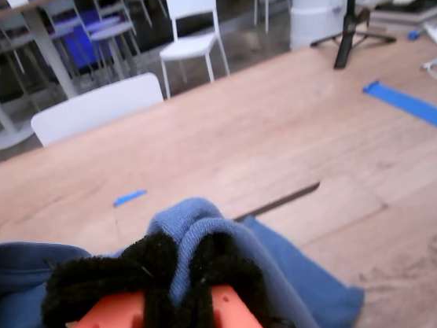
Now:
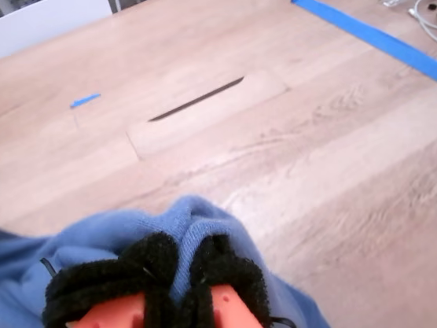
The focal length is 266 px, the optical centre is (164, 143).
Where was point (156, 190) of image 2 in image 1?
out of view
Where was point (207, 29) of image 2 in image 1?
[264, 120]
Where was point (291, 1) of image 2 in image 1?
[363, 90]
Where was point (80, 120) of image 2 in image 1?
[122, 223]
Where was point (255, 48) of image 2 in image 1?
[329, 146]
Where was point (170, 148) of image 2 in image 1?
hidden
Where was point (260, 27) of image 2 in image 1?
[330, 121]
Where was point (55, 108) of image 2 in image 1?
[97, 204]
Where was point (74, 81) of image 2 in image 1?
[120, 173]
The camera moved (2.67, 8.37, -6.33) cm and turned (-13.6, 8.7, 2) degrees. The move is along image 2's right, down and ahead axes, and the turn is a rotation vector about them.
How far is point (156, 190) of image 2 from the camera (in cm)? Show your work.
In image 1: out of view, so can't triangulate
Depth by eye: about 42.5 cm
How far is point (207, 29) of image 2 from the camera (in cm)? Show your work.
In image 1: (264, 120)
Lens distortion: small
Corrected for the turn = (264, 120) rotated by (13.6, -8.7, -2) degrees = (222, 53)
Parallax in y = 53 - 29 = 24 px
Pixels from centre = 53 - 143 = -90 px
Depth = (focal length * move down - pixels from centre * move ahead) / parallax = (266 * 8.37 - (-90) * (-6.33)) / 24 = (2226.42 - 569.7) / 24 = 1656.72 / 24 = 69.0 cm
